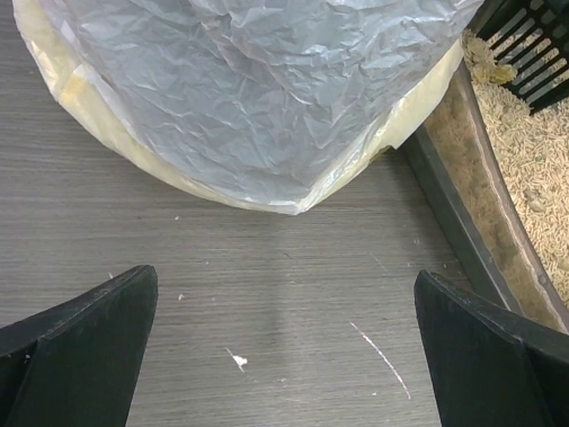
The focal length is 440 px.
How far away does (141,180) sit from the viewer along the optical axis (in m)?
0.37

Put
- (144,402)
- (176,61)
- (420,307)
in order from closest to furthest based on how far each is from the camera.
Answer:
(420,307), (176,61), (144,402)

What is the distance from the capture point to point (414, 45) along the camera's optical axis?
0.588ft

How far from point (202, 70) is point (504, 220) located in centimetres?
23.8

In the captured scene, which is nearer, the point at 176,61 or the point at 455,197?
the point at 176,61

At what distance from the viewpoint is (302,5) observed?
0.459 feet

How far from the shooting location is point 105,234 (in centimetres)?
35.2

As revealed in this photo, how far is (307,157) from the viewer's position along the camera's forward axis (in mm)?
214

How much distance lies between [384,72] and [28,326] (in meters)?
0.16

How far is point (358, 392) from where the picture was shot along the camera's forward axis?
349mm

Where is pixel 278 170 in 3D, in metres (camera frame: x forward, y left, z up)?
(0.231, 0.003, 0.022)

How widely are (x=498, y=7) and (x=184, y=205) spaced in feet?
1.05

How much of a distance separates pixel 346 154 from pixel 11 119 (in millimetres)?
279

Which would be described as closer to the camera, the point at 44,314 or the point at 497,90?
the point at 44,314

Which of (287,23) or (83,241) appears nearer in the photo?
(287,23)

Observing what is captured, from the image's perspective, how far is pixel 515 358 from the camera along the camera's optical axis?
0.08 meters

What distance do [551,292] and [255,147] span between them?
0.24 m

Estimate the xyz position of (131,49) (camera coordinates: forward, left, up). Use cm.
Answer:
(21.2, 7.3, 7.8)

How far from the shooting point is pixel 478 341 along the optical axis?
0.10 metres

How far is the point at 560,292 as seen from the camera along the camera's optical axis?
0.39 meters

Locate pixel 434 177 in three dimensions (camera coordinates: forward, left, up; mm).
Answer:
(356, -121, 29)

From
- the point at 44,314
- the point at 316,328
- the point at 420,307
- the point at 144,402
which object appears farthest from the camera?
the point at 316,328

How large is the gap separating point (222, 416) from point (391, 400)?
0.14 meters
